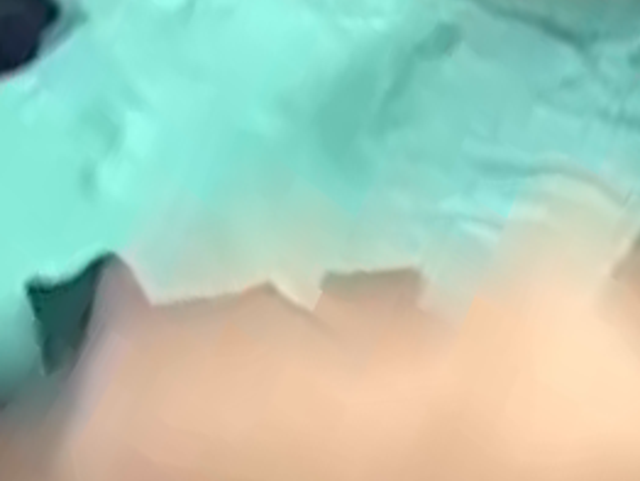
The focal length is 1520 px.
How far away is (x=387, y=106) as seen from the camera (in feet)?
4.72

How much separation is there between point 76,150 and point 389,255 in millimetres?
354

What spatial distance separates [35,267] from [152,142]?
0.20 m

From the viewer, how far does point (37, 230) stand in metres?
1.29

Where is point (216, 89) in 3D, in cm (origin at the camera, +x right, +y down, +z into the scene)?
(-9.4, -13.8, 140.6)

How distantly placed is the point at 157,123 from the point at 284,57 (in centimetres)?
13.1

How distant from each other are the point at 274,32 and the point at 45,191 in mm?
256

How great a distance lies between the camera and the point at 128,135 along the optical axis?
1403mm

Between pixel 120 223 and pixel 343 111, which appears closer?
pixel 120 223

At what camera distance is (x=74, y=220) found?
1288mm

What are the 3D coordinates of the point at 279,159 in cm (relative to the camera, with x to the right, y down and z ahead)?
(-3.6, -7.2, 138.5)

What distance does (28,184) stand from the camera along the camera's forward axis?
139.8cm

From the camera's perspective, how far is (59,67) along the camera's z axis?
1.46 m

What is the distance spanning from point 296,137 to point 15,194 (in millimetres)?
257

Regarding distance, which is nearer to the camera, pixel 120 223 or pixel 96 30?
pixel 120 223

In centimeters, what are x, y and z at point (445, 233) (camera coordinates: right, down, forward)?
(10.0, -0.6, 120.2)

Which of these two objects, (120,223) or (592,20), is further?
(592,20)

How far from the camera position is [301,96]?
1398 mm

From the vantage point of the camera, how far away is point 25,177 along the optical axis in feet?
4.60

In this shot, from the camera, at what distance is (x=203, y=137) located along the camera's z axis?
1.39m
